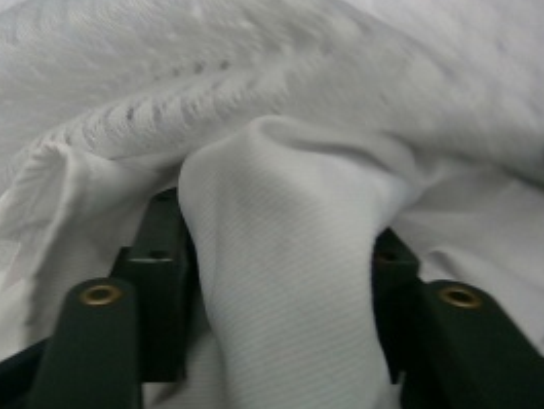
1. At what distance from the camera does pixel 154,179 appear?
0.11 m
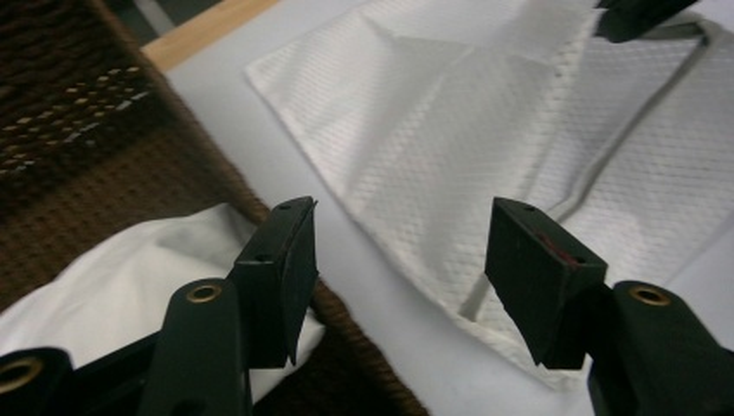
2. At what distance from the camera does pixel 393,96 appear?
0.33 m
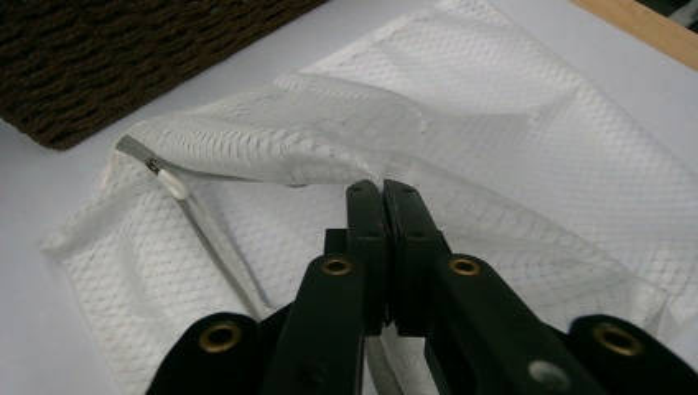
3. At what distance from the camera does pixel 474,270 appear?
0.07 m
